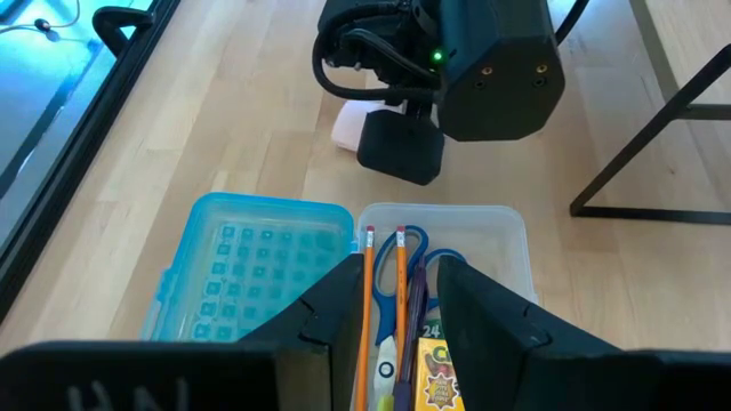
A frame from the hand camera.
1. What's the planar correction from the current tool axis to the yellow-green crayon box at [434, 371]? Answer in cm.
right by 3.3cm / down by 12.9cm
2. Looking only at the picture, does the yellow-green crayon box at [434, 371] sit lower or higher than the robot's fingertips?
lower
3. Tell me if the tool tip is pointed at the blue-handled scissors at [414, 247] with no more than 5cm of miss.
no
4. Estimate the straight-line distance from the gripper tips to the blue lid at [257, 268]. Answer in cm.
23.1cm
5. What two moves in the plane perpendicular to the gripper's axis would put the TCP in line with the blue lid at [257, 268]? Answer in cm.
left by 10.5cm / down by 9.9cm
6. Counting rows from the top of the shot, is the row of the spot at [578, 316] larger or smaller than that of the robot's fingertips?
larger
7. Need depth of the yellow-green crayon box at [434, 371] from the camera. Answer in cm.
24.4cm
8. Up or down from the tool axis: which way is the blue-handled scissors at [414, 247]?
down
